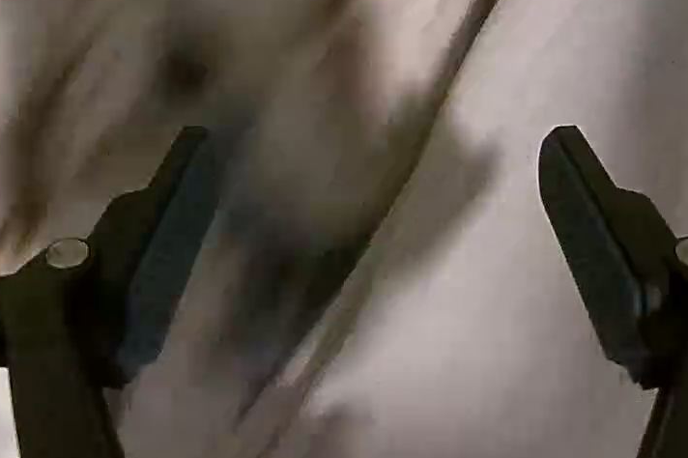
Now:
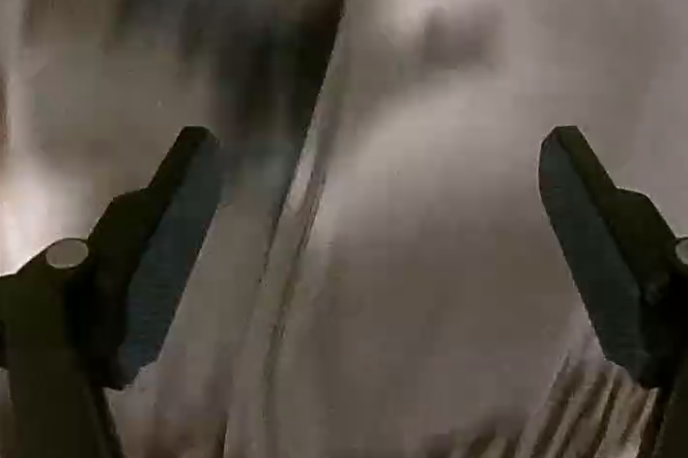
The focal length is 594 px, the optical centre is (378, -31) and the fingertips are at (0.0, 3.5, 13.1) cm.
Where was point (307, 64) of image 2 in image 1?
[325, 279]
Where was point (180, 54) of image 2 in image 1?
[218, 238]
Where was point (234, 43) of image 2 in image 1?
[264, 256]
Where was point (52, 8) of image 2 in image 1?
[116, 157]
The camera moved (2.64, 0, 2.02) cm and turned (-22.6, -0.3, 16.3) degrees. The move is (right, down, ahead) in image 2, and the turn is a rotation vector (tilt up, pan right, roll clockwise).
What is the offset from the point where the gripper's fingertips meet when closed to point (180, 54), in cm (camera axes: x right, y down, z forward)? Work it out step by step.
In image 1: (218, 238)
Lens distortion: significant, but it mostly cancels in the depth
With the camera's turn undone = (218, 238) rotated by (22.6, 0.3, -16.3) degrees = (279, 19)
Disparity in x = 279 − 180 = 99 px
Pixels from centre = 279 − 378 = -99 px
Depth = (focal length × move right − pixels from centre × move ahead) / disparity = (594 × 2.64 − (-99) × 2.02) / 99 = (1568.16 − (-199.98)) / 99 = 1768.14 / 99 = 17.9 cm
Right of the camera ≈ -6.3 cm
Down from the camera ≈ 2.7 cm
From the fingertips = (right, down, depth) − fingertips = (-6.3, 2.7, 17.9) − (0.0, 3.5, 13.1) = (-6.3, -0.8, 4.8) cm
Is that point where the fingertips would close? no
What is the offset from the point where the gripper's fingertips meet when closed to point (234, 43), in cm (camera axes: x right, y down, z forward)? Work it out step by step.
In image 1: (264, 256)
Lens distortion: significant, but it mostly cancels in the depth
With the camera's turn undone = (264, 256) rotated by (22.6, 0.3, -16.3) degrees = (324, 22)
Disparity in x = 324 − 234 = 90 px
Pixels from centre = 324 − 378 = -54 px
Depth = (focal length × move right − pixels from centre × move ahead) / disparity = (594 × 2.64 − (-54) × 2.02) / 90 = (1568.16 − (-109.08)) / 90 = 1677.24 / 90 = 18.6 cm
Right of the camera ≈ -4.7 cm
Down from the camera ≈ 2.4 cm
From the fingertips = (right, down, depth) − fingertips = (-4.7, 2.4, 18.6) − (0.0, 3.5, 13.1) = (-4.7, -1.1, 5.5) cm
Is that point where the fingertips would close? no
